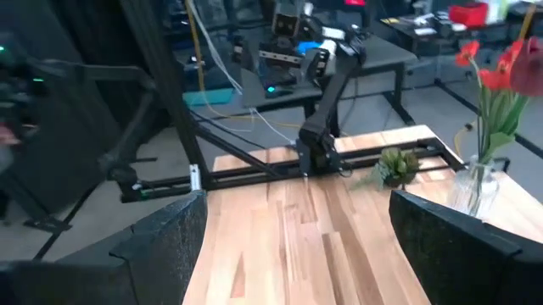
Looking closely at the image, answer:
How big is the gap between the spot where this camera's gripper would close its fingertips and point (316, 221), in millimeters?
615

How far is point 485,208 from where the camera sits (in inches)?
16.49

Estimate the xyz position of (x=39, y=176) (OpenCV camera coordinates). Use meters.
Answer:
(-1.827, 0.182, 2.072)

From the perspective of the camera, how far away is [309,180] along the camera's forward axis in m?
0.83

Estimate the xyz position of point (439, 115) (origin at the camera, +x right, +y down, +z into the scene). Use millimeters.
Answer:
(1517, -348, 2523)

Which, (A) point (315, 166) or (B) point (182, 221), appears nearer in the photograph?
(B) point (182, 221)

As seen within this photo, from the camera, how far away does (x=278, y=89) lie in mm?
1222

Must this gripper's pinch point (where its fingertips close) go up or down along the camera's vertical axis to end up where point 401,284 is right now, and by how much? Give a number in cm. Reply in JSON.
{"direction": "down", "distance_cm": 24.1}

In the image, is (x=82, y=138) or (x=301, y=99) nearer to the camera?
(x=301, y=99)

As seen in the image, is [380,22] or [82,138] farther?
[380,22]

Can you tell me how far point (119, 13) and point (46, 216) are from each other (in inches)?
72.18

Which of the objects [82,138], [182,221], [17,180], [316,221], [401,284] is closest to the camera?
[182,221]

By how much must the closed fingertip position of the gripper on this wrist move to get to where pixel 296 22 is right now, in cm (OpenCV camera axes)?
(2.5, -25.5, 38.2)

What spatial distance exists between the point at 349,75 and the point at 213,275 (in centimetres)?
63.3

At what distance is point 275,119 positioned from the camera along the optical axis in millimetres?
2957

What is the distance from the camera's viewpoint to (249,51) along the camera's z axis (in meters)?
0.49

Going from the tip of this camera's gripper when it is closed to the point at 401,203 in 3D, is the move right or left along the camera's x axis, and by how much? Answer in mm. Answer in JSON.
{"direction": "right", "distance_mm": 34}

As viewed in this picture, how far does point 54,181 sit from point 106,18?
56.81 inches

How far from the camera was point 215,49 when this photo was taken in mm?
3433

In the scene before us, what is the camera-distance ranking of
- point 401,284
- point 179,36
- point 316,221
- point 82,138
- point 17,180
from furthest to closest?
point 179,36 > point 82,138 > point 17,180 > point 316,221 > point 401,284

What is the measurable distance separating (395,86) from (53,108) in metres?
3.01

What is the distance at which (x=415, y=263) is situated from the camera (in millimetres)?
90

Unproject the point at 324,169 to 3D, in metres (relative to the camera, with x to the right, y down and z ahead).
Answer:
(0.145, 0.049, 0.834)

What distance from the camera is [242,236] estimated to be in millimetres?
692

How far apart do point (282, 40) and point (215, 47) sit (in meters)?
3.25

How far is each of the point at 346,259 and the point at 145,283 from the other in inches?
23.56

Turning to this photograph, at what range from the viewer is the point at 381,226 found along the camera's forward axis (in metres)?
0.65
